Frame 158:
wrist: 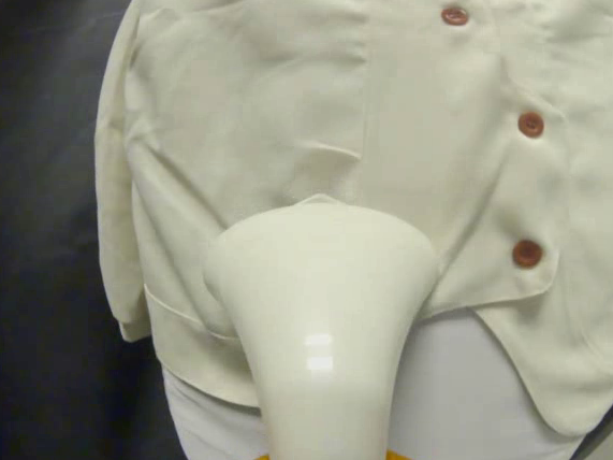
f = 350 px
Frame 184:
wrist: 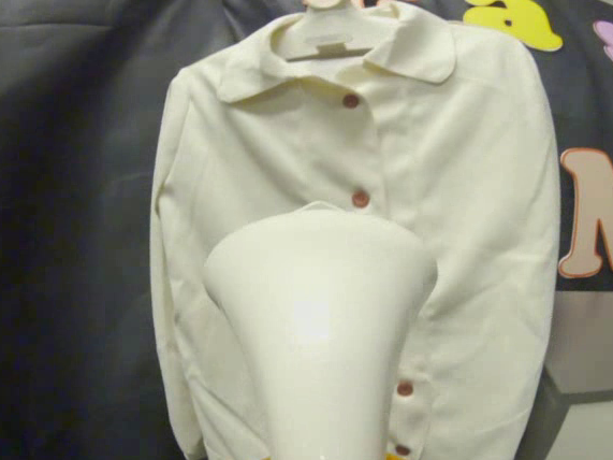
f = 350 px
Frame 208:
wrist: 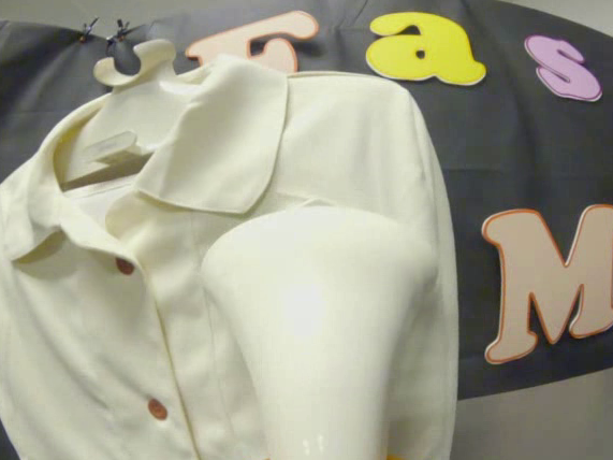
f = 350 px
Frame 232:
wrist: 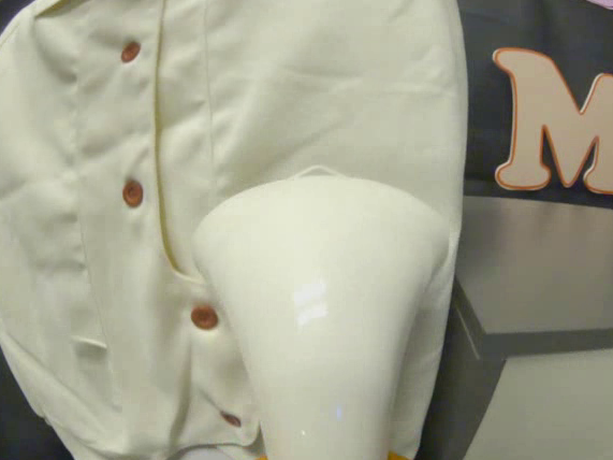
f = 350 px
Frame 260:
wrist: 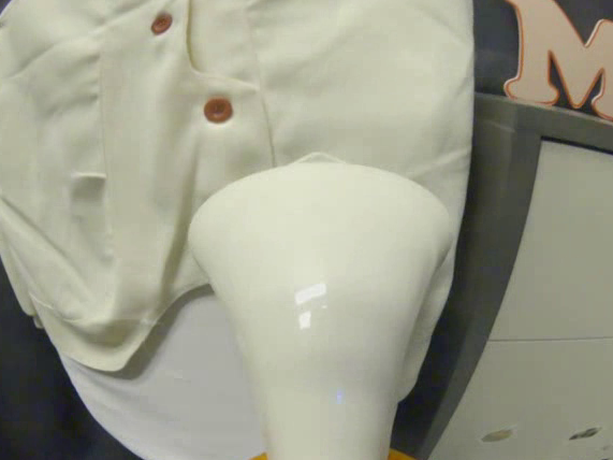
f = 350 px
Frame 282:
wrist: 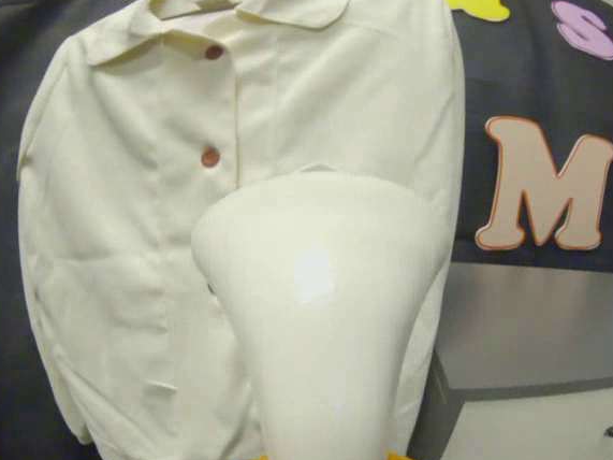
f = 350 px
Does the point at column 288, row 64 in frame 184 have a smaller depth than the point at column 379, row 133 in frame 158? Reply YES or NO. NO
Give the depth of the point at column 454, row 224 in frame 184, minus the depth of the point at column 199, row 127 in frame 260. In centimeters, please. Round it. 9cm
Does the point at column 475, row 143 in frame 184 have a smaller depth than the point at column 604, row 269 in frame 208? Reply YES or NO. YES
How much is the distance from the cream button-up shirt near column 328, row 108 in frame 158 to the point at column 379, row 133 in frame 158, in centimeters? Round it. 3cm
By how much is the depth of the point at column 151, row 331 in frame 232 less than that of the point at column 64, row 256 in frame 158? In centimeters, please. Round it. 20cm
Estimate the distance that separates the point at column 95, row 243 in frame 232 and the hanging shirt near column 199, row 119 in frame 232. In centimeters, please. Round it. 9cm
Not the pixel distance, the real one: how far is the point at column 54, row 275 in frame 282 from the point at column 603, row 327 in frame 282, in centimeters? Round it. 57cm
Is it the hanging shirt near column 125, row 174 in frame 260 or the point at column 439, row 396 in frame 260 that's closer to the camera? The hanging shirt near column 125, row 174 in frame 260
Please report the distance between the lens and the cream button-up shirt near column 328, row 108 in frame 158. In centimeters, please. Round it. 16cm
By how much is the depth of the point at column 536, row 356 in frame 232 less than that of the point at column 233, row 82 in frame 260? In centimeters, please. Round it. 3cm
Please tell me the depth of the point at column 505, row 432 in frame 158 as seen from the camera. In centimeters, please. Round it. 15cm
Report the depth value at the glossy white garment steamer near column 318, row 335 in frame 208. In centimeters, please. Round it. 10cm
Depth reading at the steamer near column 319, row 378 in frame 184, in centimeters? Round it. 9cm
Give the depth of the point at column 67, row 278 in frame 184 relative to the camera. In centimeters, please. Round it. 49cm
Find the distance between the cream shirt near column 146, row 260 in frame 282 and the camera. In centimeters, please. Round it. 24cm
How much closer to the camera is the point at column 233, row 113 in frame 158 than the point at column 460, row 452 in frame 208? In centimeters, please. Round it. 8cm
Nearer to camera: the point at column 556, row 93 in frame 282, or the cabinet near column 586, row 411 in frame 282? The cabinet near column 586, row 411 in frame 282
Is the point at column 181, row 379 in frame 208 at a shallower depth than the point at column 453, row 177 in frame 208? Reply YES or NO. YES
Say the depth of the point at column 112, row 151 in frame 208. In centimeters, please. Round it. 20cm
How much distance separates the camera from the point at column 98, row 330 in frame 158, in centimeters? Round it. 38cm
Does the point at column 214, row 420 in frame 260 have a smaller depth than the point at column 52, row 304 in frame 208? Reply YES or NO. NO
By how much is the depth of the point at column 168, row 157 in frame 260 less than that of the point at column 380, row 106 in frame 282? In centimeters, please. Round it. 6cm
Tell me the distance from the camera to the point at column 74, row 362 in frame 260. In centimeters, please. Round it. 25cm
